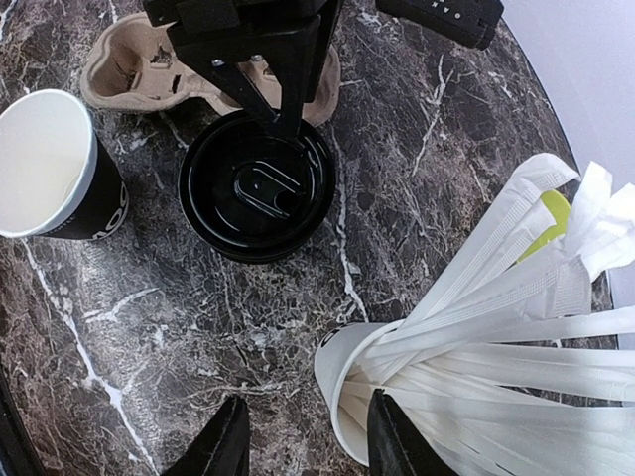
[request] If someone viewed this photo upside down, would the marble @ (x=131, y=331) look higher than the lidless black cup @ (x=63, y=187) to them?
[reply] Yes.
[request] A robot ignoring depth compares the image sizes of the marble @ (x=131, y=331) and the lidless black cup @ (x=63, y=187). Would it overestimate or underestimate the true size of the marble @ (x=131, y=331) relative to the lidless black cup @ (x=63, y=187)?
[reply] Underestimate.
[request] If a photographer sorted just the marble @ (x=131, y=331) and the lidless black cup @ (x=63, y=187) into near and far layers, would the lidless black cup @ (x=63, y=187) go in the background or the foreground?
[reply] The foreground.
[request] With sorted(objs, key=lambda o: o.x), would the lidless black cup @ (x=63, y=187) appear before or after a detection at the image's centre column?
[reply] Before.
